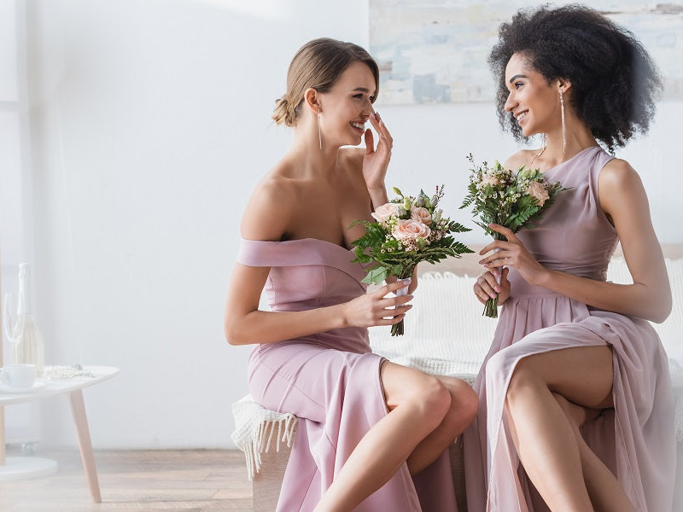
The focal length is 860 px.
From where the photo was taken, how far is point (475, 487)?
1.83m

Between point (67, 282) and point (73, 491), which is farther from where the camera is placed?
point (67, 282)

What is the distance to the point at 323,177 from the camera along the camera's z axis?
202 cm

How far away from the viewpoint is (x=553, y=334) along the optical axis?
1.77 m

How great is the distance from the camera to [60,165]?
10.5ft

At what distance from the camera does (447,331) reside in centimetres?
298

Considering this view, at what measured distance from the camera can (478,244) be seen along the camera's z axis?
331cm

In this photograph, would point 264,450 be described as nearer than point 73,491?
Yes

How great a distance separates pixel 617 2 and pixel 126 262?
2094 millimetres

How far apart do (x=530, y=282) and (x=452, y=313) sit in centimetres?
111

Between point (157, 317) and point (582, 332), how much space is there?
1955mm

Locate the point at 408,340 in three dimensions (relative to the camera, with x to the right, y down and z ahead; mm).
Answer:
(226, 285, 2916)

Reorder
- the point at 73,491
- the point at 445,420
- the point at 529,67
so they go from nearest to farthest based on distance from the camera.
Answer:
the point at 445,420
the point at 529,67
the point at 73,491

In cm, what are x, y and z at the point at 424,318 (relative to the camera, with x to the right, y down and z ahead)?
(29, 22, 301)

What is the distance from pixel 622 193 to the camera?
1913 millimetres

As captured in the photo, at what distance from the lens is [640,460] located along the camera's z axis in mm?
1833

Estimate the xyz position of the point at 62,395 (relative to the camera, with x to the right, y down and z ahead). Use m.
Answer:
(-0.84, 0.42, 2.56)

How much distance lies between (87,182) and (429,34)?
4.70 ft

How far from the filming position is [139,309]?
130 inches

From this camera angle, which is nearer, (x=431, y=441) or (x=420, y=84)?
(x=431, y=441)

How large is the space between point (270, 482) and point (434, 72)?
6.22ft

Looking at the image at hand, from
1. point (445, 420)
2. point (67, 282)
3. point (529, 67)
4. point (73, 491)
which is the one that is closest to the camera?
point (445, 420)

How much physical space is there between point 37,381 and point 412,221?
4.25 feet
